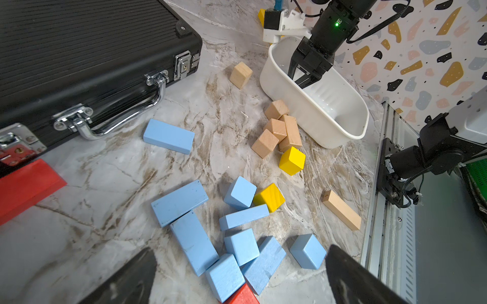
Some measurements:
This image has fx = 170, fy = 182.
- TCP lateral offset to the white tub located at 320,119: right by 0.15 metres
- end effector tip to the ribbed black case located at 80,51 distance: 0.24 metres
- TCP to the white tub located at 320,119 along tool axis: 0.25 metres
